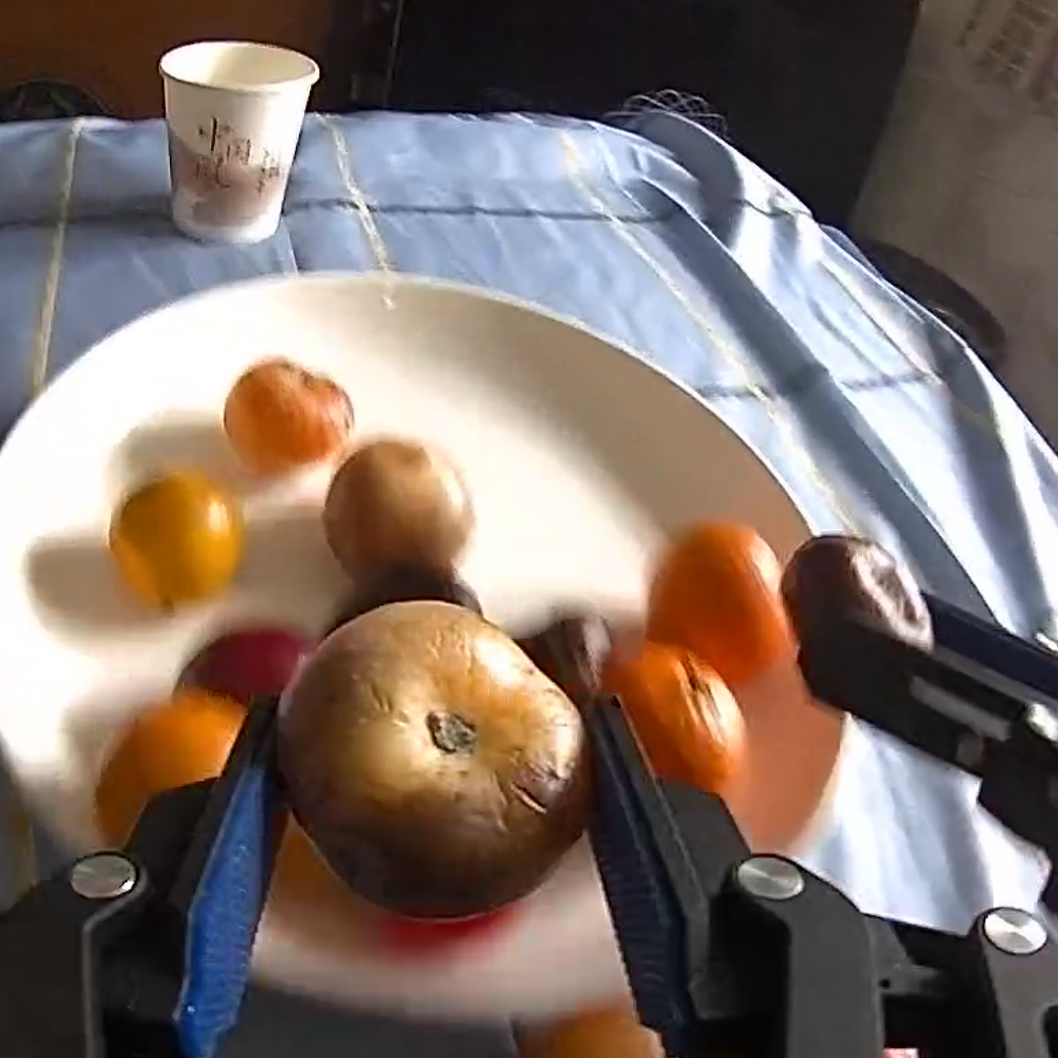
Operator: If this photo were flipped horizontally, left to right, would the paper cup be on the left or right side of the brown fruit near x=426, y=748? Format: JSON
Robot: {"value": "right"}
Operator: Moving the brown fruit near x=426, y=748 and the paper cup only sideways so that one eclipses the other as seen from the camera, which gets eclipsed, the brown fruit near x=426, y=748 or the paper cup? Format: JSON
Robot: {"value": "the paper cup"}
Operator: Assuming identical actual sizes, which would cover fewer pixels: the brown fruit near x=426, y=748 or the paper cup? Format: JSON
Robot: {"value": "the paper cup"}
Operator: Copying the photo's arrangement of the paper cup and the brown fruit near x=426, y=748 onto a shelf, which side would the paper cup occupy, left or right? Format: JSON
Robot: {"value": "left"}
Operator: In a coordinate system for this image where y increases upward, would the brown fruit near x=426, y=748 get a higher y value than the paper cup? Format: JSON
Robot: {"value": "no"}
